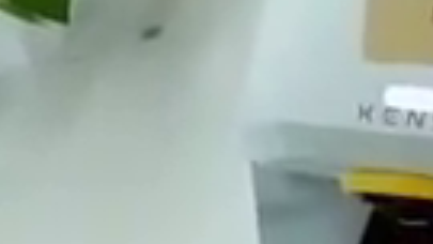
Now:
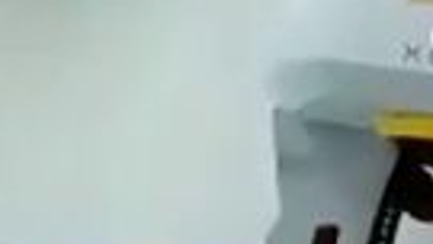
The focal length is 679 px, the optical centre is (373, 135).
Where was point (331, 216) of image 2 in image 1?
moved
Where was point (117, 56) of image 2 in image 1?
[222, 183]
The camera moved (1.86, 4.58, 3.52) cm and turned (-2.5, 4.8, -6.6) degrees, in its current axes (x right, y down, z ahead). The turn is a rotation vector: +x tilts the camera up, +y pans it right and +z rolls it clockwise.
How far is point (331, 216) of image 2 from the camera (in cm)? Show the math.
Same point in image 1: it moved, so can't triangulate
Depth by eye ≈ 17.1 cm
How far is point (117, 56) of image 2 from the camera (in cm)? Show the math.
Same point in image 1: (222, 183)
Lens distortion: too large to triangulate
Depth by eye ≈ 38.1 cm
